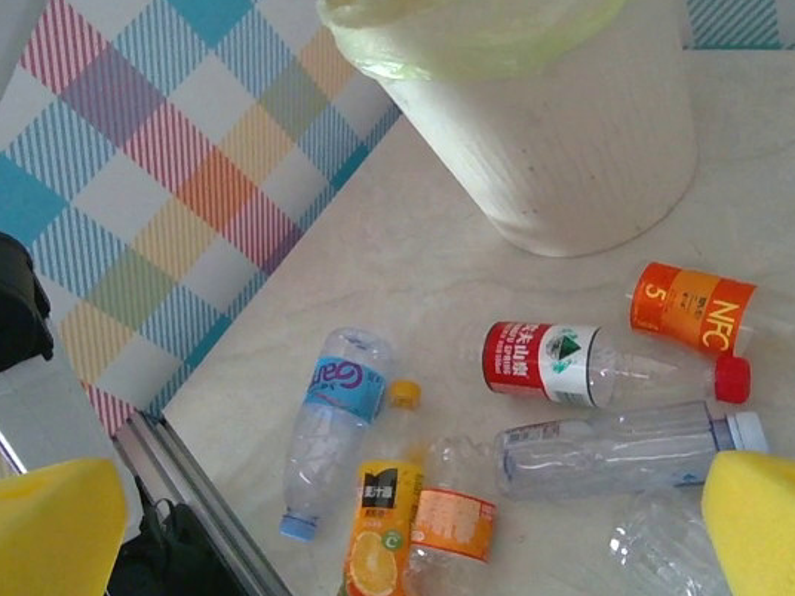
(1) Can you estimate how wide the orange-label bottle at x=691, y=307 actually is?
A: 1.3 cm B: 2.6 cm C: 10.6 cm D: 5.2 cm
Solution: D
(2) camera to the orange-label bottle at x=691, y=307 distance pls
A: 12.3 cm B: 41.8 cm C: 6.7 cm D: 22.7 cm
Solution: B
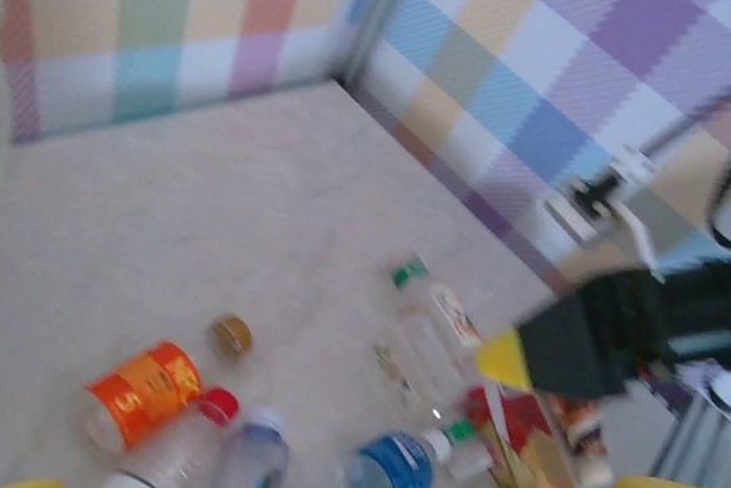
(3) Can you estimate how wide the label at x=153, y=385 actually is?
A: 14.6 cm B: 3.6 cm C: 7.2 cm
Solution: C
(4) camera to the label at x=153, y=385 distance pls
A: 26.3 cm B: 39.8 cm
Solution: B
